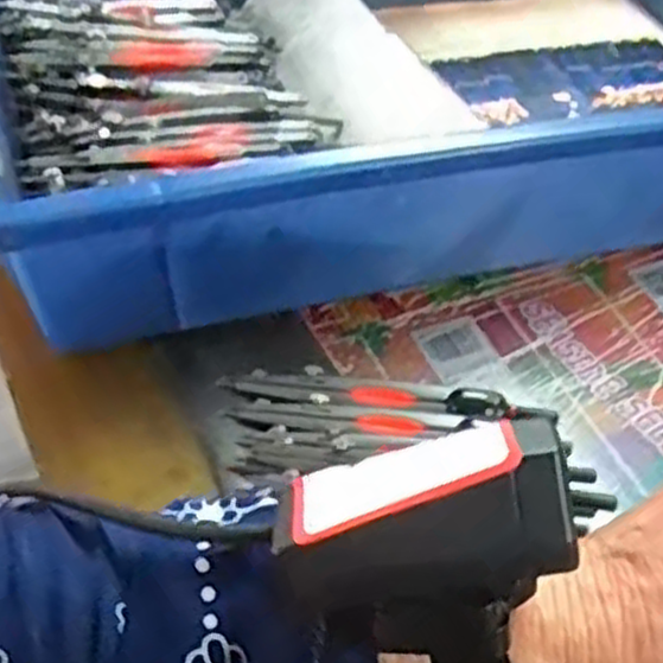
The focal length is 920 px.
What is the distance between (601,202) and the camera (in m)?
0.408

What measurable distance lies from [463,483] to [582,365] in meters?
0.201

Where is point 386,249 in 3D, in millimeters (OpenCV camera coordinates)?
(24, -33, 394)

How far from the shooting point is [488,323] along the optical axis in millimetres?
402

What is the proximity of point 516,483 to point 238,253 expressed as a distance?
19.9cm

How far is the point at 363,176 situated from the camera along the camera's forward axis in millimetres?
356

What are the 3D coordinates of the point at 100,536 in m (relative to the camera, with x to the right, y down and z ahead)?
(-0.058, 0.052, 0.235)

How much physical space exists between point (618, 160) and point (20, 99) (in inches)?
10.16

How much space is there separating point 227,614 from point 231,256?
0.175 m

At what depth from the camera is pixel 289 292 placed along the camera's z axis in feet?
1.298

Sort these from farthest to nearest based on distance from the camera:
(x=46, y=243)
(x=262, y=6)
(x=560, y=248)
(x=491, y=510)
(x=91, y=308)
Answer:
(x=262, y=6)
(x=560, y=248)
(x=91, y=308)
(x=46, y=243)
(x=491, y=510)

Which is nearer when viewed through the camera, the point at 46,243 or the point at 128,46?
the point at 46,243

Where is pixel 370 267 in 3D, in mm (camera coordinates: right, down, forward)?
(17, -26, 399)

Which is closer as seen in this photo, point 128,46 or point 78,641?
point 78,641

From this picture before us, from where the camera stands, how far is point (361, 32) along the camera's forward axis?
48.8cm

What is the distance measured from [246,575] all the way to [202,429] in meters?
0.140

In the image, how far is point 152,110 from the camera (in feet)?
1.406

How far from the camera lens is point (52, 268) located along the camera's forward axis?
341 millimetres

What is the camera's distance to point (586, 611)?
0.734ft

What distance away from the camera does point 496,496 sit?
19.9 cm

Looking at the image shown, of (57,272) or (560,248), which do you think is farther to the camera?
(560,248)

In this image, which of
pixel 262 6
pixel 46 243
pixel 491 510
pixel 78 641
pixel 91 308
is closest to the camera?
pixel 491 510

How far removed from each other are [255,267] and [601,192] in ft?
0.506
